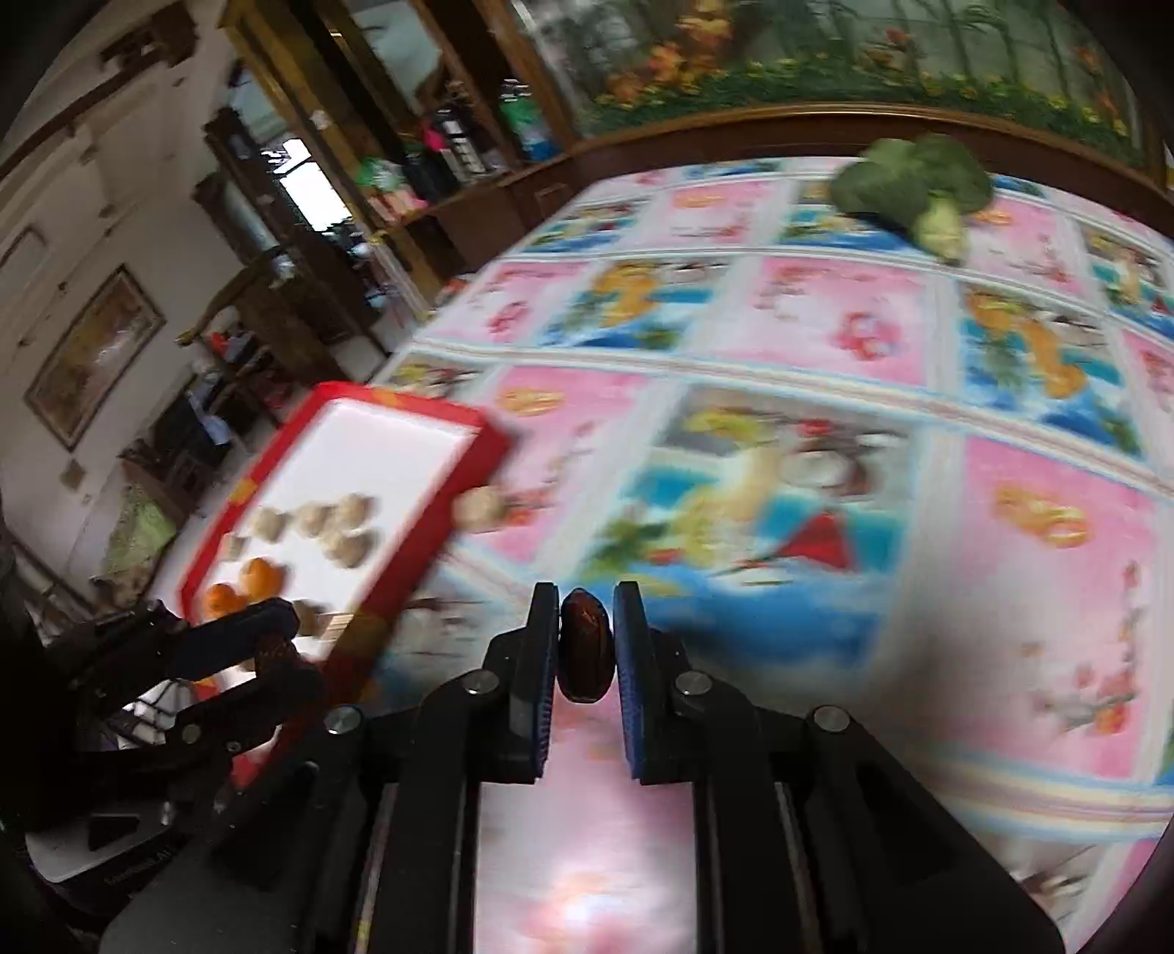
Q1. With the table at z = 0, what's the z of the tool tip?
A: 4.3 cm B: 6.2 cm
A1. A

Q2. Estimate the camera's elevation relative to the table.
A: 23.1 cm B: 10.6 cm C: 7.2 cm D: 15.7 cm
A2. D

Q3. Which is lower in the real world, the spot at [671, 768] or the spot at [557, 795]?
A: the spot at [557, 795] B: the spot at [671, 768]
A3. A

